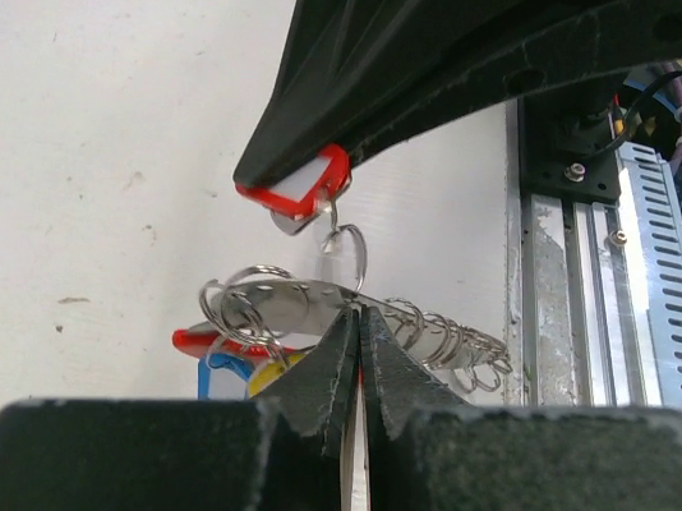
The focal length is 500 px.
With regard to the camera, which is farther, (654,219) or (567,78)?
(654,219)

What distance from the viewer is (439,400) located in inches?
3.15

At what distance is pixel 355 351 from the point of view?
108mm

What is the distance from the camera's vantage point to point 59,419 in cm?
3.4

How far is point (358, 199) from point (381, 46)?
20.6cm

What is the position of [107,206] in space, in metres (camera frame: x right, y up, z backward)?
(-0.138, 0.029, -0.301)

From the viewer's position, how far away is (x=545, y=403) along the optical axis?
0.858ft

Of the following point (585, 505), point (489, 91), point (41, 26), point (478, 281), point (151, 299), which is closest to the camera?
point (585, 505)

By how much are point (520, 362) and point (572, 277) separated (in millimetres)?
73

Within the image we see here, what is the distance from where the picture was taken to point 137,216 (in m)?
0.299

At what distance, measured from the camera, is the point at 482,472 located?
0.031 m

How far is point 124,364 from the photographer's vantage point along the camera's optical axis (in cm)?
25.1

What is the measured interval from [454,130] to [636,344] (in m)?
0.188

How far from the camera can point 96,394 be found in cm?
24.2

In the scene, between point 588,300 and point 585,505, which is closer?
point 585,505

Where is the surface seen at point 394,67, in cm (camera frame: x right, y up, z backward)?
(1.3, 4.5, -11.9)

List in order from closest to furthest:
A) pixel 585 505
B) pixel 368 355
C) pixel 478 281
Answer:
1. pixel 585 505
2. pixel 368 355
3. pixel 478 281

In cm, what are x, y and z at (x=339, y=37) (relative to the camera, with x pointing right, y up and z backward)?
(0.0, 5.8, -13.2)

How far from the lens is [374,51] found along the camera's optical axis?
11.8 cm

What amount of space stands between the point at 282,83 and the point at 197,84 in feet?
0.809

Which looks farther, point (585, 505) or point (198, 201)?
point (198, 201)

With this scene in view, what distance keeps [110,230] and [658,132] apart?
41.8 cm

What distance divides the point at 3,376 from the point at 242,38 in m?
0.290
